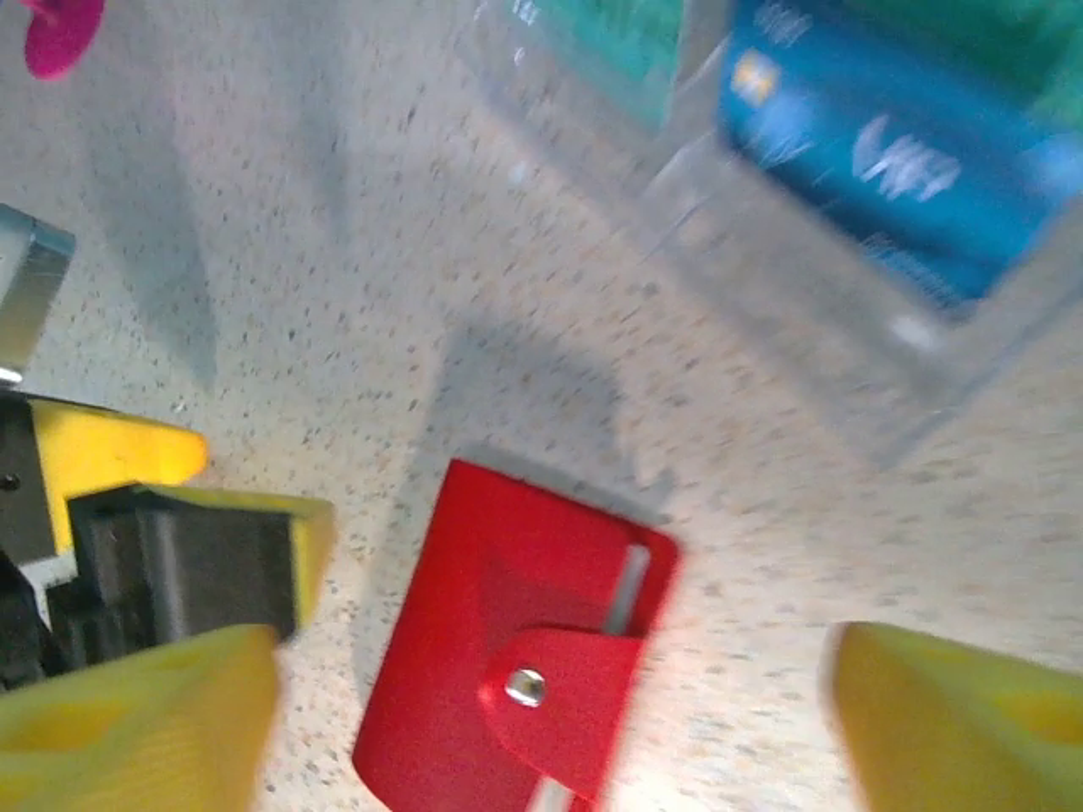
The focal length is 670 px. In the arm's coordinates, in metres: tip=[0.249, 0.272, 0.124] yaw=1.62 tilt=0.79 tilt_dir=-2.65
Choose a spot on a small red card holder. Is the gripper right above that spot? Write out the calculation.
Small red card holder: pixel (501, 685)
Spot straight below the gripper: (704, 612)
Offset right in the image: about -0.058 m
Offset up in the image: about -0.020 m
Image right, in the arm's axes = (cos(yaw), sin(yaw)) = (cos(1.62), sin(1.62)) = (-0.049, 0.999)
Image up, in the arm's axes = (-sin(yaw), cos(yaw)) = (-0.999, -0.049)
Move = offset right * image right + offset up * image up = -0.058 * (-0.049, 0.999) + (-0.020) * (-0.999, -0.049) = (0.023, -0.057) m
Target = tip + move = (0.249, 0.272) + (0.023, -0.057) = (0.272, 0.215) m
Distance to move = sqrt(0.023^2 + (-0.057)^2) = 0.061 m
Lined up (within 0.02 m)? 0.061 >= 0.02, so no
